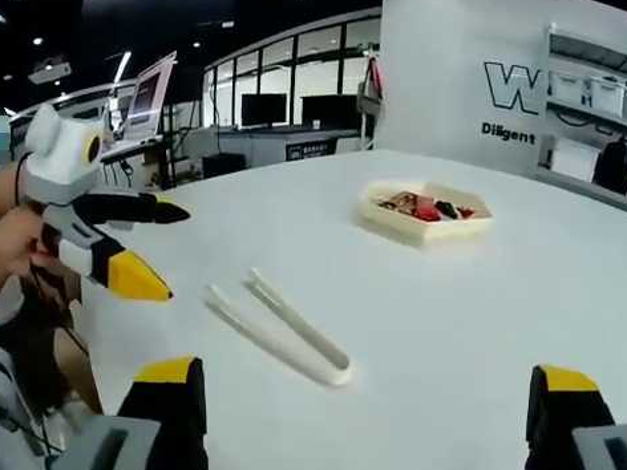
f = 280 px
Which one is farther, camera-wise: point 510,177 or point 253,76?
A) point 253,76 B) point 510,177
Answer: A)
Tell me how much more distant point 510,152 is than point 383,283.
A) 314.5 cm B) 173.9 cm
Answer: B)
camera to point 251,144 longer than camera to point 288,292?
A) No B) Yes
Answer: B)
How far into the scene is point 417,375, counting from the camera?
A) 49.4 cm B) 15.5 cm C) 27.7 cm D) 88.2 cm
Answer: B)
